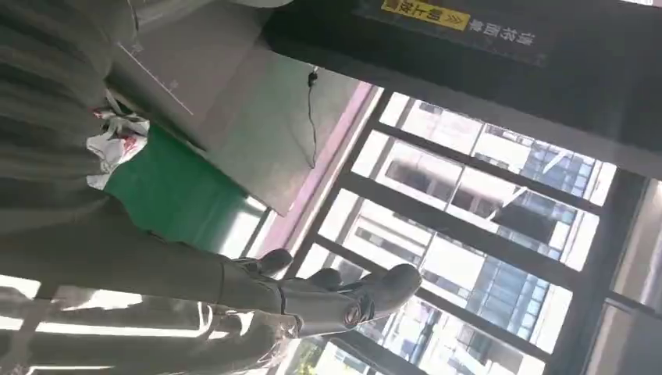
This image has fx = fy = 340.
For the point at (x=528, y=26) versus the point at (x=427, y=201), the deeper object is the point at (x=427, y=201).
As the crow flies, the point at (x=332, y=233) to the point at (x=441, y=275) is 0.99 meters.
The point at (x=400, y=64) lies at a distance from the point at (x=427, y=201) of about 2.82 meters.
Between the point at (x=400, y=64) and the point at (x=332, y=233), the nearer to the camera turns out to be the point at (x=400, y=64).
